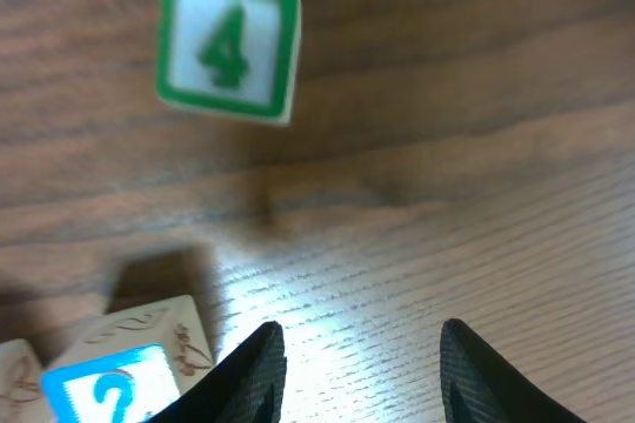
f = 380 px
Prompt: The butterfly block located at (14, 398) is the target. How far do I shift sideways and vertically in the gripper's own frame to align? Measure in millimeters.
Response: 100 left, 25 down

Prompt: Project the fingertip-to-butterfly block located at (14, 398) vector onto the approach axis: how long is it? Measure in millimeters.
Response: 5

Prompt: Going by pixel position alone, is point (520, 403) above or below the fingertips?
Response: below

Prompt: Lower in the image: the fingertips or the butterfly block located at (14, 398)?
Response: the butterfly block located at (14, 398)

